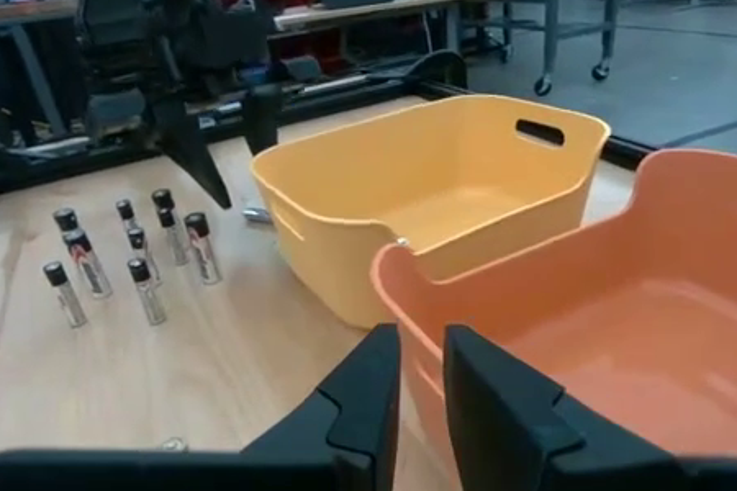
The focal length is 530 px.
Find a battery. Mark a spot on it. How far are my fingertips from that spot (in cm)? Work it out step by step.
Where the fingertips would meet: pixel (424, 339), depth ≈ 10.9 cm
Battery: pixel (197, 228), depth ≈ 34.3 cm
Forward = object depth - fingertip depth = 34.3 - 10.9 = 23.4 cm
Right of the fingertips ≈ -12.4 cm
Down from the fingertips ≈ -3.2 cm
Total distance = √(forward² + right² + down²) = √(23.4² + (-12.4)² + (-3.2)²) = 26.7 cm
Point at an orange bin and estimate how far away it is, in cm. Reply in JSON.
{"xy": [700, 310], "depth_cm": 28.0}
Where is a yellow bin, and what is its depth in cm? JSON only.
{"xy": [456, 174], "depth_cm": 42.8}
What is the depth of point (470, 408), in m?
0.084
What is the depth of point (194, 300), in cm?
34.8
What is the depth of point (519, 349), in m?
0.266
